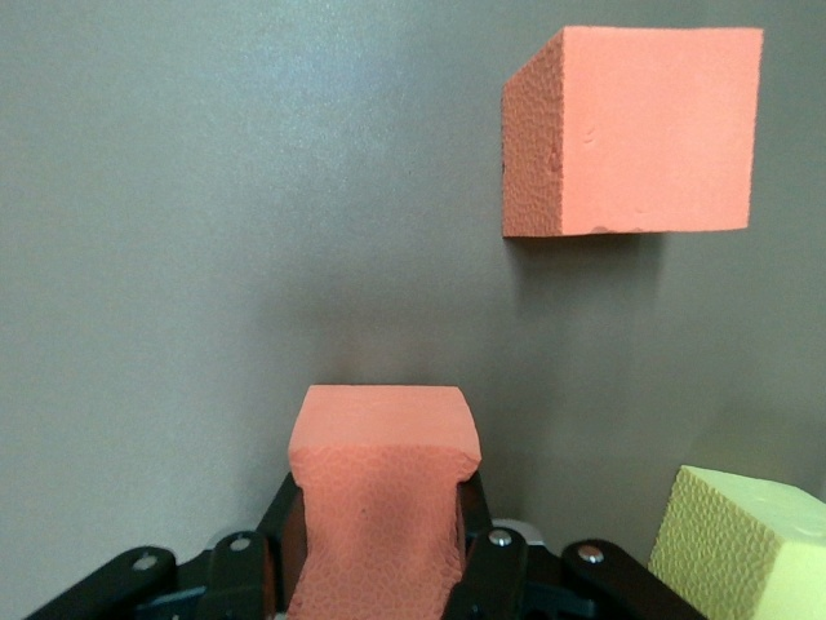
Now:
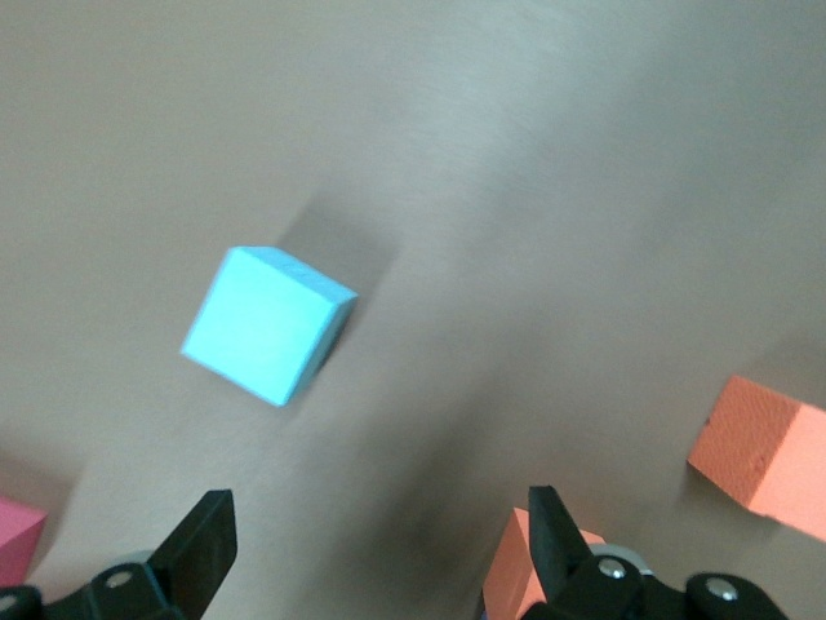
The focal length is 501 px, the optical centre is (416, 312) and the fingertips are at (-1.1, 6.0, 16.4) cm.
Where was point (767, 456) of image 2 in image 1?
[556, 140]
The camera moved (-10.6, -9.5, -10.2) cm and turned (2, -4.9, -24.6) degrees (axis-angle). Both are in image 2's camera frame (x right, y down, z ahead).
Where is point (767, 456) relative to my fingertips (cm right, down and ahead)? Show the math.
In image 1: (556, 140)
Lens distortion: small
Corrected for the turn = (556, 140) rotated by (-2, 4.9, 24.6) degrees = (658, 238)
Disparity in y = 238 - 456 = -218 px
Pixels from centre = 238 - 312 = -74 px
Depth = (focal length · move down - pixels from centre · move ahead) / disparity = (501 · (-9.5) - (-74) · (-10.2)) / (-218) = (-4759.5 - 754.8) / (-218) = -5514.3 / (-218) = 25.3 cm
Right of the camera ≈ 18.0 cm
Down from the camera ≈ 7.4 cm
Offset = (right, down, depth) - fingertips = (18.0, 7.4, 25.3) - (-1.1, 6.0, 16.4) = (19.1, 1.4, 8.9) cm
Between the fingers? no
